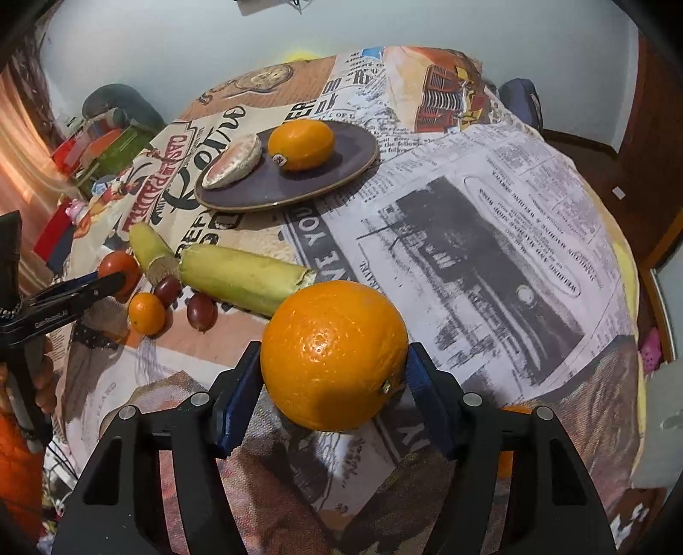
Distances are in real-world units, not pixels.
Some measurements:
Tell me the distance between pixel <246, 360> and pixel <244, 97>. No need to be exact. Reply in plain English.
The straight-line distance between pixel <246, 360> and pixel <244, 97> is 51 centimeters.

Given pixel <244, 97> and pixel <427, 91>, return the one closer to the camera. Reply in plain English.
Of pixel <244, 97> and pixel <427, 91>, the one in front from the camera's view is pixel <427, 91>.

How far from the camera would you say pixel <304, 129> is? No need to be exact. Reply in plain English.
Seen from the camera, pixel <304, 129> lies at a depth of 21 centimeters.

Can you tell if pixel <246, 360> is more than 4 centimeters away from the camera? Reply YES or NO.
YES

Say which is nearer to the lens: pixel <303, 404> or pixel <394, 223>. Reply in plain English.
Weighing pixel <303, 404> against pixel <394, 223> for camera distance, the nearer is pixel <303, 404>.

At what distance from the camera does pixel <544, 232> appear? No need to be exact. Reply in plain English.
Pixel <544, 232> lies at roughly 16 centimeters from the camera.

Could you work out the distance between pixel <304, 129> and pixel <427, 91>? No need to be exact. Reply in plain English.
A string stretched from pixel <304, 129> to pixel <427, 91> would measure 23 centimeters.

